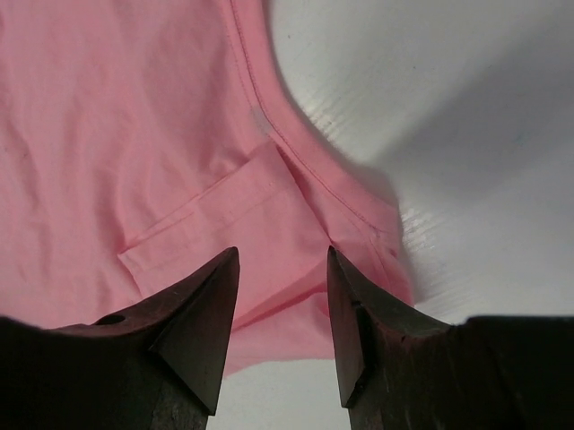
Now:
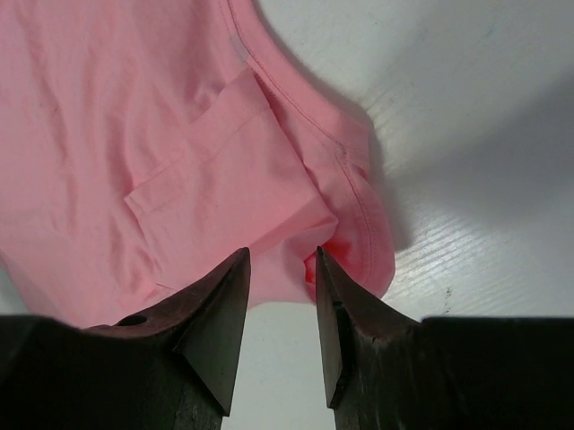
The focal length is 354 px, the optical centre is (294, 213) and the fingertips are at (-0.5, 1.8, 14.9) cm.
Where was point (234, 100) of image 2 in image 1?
[258, 174]
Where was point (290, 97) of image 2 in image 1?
[317, 173]
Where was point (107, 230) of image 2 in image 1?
[93, 285]
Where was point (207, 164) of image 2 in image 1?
[222, 231]
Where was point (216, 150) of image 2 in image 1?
[234, 218]
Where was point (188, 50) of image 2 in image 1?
[204, 118]
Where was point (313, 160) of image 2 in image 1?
[341, 236]
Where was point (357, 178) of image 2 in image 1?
[389, 258]
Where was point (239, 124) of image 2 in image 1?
[262, 198]
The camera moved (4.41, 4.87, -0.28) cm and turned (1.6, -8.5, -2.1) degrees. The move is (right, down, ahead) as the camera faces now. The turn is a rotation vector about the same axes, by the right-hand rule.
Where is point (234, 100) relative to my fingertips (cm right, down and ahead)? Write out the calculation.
In image 1: (258, 174)
Lens distortion: small
With the camera's turn undone = (258, 174) rotated by (-1.6, 8.5, 2.1) degrees = (312, 184)
Parallax in y = 184 - 100 = 84 px
Pixels from centre = 184 - 213 = -29 px
Depth = (focal length × move down - pixels from centre × move ahead) / parallax = (354 × 4.87 - (-29) × (-0.28)) / 84 = (1723.98 - 8.12) / 84 = 1715.86 / 84 = 20.4 cm
Right of the camera = (x - centre x) × depth / focal length = (234 - 294) × 20.4 / 354 = -3.5 cm
Down from the camera = (y - centre y) × depth / focal length = (100 - 213) × 20.4 / 354 = -6.5 cm
Offset = (right, down, depth) - fingertips = (-3.5, -6.5, 20.4) - (-0.5, 1.8, 14.9) = (-3.0, -8.3, 5.5) cm
Between the fingers? no
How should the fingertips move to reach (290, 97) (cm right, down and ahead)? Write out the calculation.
In image 1: (317, 173)
Lens distortion: small
With the camera's turn undone = (317, 173) rotated by (-1.6, 8.5, 2.1) degrees = (372, 184)
Parallax in y = 184 - 97 = 87 px
Pixels from centre = 184 - 213 = -29 px
Depth = (focal length × move down - pixels from centre × move ahead) / parallax = (354 × 4.87 - (-29) × (-0.28)) / 87 = (1723.98 - 8.12) / 87 = 1715.86 / 87 = 19.7 cm
Right of the camera = (x - centre x) × depth / focal length = (290 - 294) × 19.7 / 354 = -0.2 cm
Down from the camera = (y - centre y) × depth / focal length = (97 - 213) × 19.7 / 354 = -6.5 cm
Offset = (right, down, depth) - fingertips = (-0.2, -6.5, 19.7) - (-0.5, 1.8, 14.9) = (0.3, -8.3, 4.8) cm
Between the fingers? no
